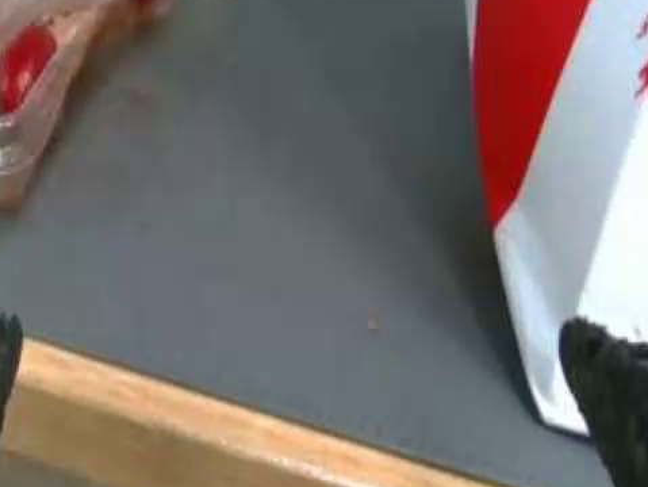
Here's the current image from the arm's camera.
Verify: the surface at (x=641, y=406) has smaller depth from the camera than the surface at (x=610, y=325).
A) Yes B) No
A)
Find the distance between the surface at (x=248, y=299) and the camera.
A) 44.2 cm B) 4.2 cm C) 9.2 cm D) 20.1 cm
D)
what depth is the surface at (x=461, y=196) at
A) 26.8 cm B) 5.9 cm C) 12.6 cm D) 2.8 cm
A)
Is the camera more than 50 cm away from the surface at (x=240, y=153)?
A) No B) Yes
A)
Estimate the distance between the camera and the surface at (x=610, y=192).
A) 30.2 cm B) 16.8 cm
B)
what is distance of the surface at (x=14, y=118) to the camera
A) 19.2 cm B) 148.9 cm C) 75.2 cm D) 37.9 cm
A)
